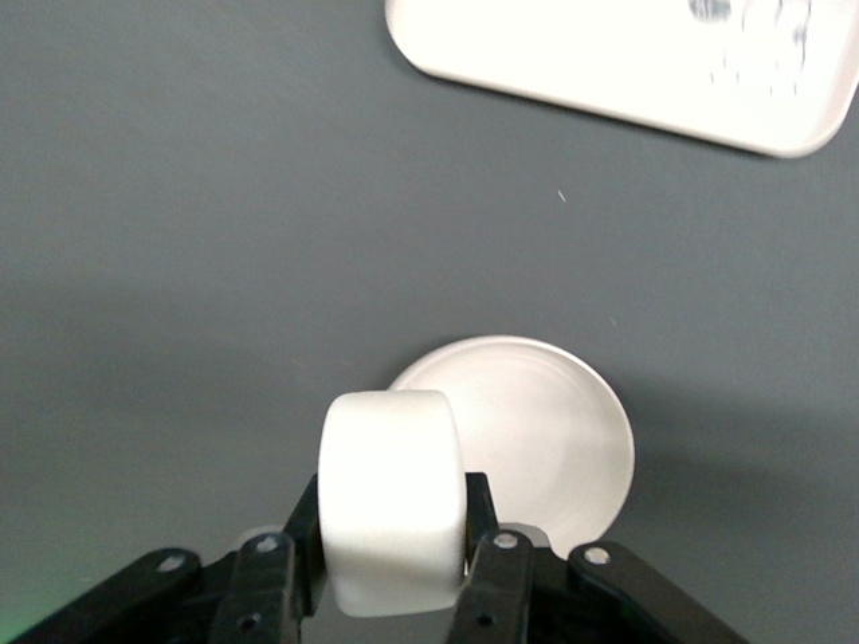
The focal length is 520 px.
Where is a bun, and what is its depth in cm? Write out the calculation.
Location: (391, 515)
Endpoints: (387, 390), (397, 614)
Size in pixels = √((397 - 387)² + (614 - 390)²) = 224 px
Actual size ≈ 5.7 cm
Distance = focal length · actual size / size in pixels = 520 · 5.7 / 224 = 13.2 cm
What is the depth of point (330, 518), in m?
0.126
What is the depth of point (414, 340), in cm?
39.2
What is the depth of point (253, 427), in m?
0.411
